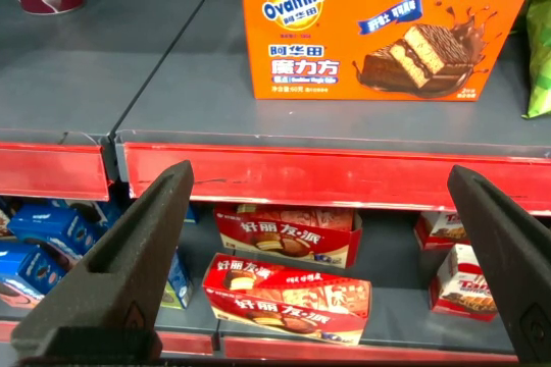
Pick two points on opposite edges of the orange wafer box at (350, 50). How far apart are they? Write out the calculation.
True size ≈ 17.8 cm
Edge pixels: (248, 50), (499, 50)
Size in pixels = 499 - 248 = 251 px
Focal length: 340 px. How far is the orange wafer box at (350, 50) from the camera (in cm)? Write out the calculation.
Depth = focal length * true size / size in pixels = 340 * 17.8 / 251 = 24.1 cm
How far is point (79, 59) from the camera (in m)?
0.317
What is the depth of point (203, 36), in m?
0.349
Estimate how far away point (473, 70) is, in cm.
24.6
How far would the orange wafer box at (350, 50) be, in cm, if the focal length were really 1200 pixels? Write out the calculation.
Depth = focal length * true size / size in pixels = 1200 * 17.8 / 251 = 85.1 cm
